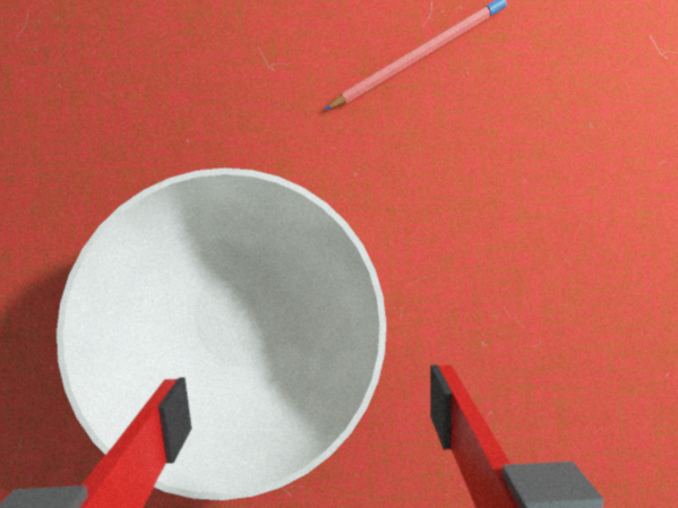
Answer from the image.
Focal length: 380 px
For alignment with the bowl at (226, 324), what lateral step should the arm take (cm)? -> 5.8 centimeters left
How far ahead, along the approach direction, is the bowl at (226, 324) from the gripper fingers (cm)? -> 11.5 centimeters
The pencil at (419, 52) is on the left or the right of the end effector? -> right
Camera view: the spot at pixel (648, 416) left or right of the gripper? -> right
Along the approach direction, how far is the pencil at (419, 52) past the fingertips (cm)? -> 16.0 centimeters
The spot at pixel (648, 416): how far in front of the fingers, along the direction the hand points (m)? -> 0.107 meters
